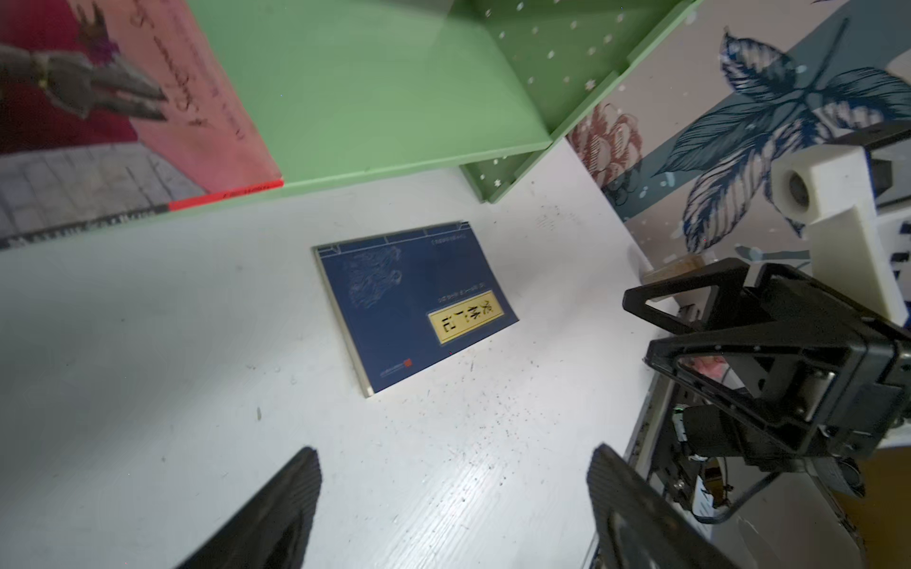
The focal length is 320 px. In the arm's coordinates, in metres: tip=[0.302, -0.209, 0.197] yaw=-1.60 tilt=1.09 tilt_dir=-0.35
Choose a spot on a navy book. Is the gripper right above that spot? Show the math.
Navy book: at (419, 301)
Spot straight below the gripper: (323, 472)
Gap right in the image: about 0.060 m
Gap up in the image: about 0.138 m
Image right, in the arm's axes = (cos(yaw), sin(yaw)) = (cos(-1.60), sin(-1.60)) = (-0.029, -1.000)
Image up, in the arm's axes = (-sin(yaw), cos(yaw)) = (1.000, -0.029)
Move = gap right * image right + gap up * image up = 0.060 * (-0.029, -1.000) + 0.138 * (1.000, -0.029) = (0.136, -0.064) m
Target = tip + move = (0.302, -0.209) + (0.136, -0.064) = (0.438, -0.273) m
Distance to move = sqrt(0.136^2 + (-0.064)^2) = 0.150 m
Lined up (within 0.02 m)? 0.150 >= 0.02, so no
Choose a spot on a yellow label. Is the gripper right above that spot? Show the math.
Yellow label: at (457, 318)
Spot straight below the gripper: (323, 472)
Gap right in the image: about 0.103 m
Gap up in the image: about 0.130 m
Image right, in the arm's axes = (cos(yaw), sin(yaw)) = (cos(-1.60), sin(-1.60)) = (-0.029, -1.000)
Image up, in the arm's axes = (-sin(yaw), cos(yaw)) = (1.000, -0.029)
Move = gap right * image right + gap up * image up = 0.103 * (-0.029, -1.000) + 0.130 * (1.000, -0.029) = (0.127, -0.107) m
Target = tip + move = (0.302, -0.209) + (0.127, -0.107) = (0.429, -0.316) m
Distance to move = sqrt(0.127^2 + (-0.107)^2) = 0.166 m
Lined up (within 0.02 m)? 0.166 >= 0.02, so no
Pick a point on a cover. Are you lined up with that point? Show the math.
Cover: at (131, 137)
Spot straight below the gripper: (323, 472)
Gap right in the image: about -0.124 m
Gap up in the image: about 0.107 m
Image right, in the arm's axes = (cos(yaw), sin(yaw)) = (cos(-1.60), sin(-1.60)) = (-0.029, -1.000)
Image up, in the arm's axes = (-sin(yaw), cos(yaw)) = (1.000, -0.029)
Move = gap right * image right + gap up * image up = -0.124 * (-0.029, -1.000) + 0.107 * (1.000, -0.029) = (0.111, 0.121) m
Target = tip + move = (0.302, -0.209) + (0.111, 0.121) = (0.413, -0.088) m
Distance to move = sqrt(0.111^2 + 0.121^2) = 0.164 m
Lined up (within 0.02 m)? 0.164 >= 0.02, so no
